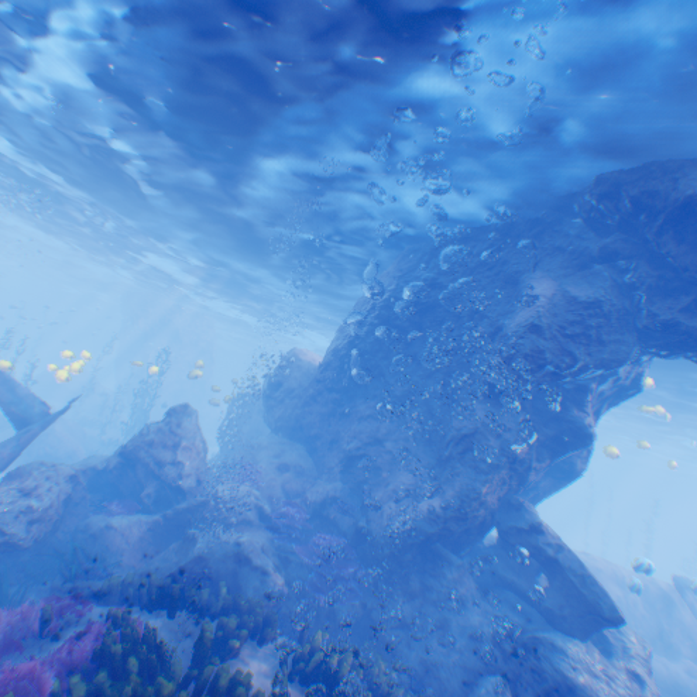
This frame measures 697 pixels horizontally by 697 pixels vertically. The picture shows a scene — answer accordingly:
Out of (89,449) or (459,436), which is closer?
(459,436)

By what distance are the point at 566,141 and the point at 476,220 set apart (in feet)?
13.8

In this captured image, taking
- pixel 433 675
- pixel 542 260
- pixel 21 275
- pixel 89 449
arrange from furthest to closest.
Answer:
1. pixel 21 275
2. pixel 89 449
3. pixel 542 260
4. pixel 433 675

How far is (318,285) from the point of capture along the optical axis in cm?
2491

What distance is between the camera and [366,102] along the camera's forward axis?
30.5ft

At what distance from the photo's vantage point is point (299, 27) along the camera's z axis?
7745mm

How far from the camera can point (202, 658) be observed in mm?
7753

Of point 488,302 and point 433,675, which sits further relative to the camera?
point 488,302

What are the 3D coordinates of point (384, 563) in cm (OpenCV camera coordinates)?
(90, 553, 1235)

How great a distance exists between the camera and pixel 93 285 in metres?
52.9

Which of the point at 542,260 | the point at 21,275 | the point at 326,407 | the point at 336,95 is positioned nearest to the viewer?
the point at 336,95

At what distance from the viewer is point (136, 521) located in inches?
518

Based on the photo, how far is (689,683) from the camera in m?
17.8

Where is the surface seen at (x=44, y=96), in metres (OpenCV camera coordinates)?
(-9.07, -7.51, 12.42)

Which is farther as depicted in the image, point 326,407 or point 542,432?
point 326,407

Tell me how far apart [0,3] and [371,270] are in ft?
47.7

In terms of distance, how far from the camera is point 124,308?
1905 inches

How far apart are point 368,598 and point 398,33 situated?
1261 cm

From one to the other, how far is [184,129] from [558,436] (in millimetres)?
13551

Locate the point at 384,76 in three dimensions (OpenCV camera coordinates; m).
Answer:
(0.69, -5.33, 8.44)

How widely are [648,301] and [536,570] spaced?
7499 millimetres

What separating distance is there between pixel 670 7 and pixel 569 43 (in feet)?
4.20

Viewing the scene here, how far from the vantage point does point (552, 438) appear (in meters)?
12.9
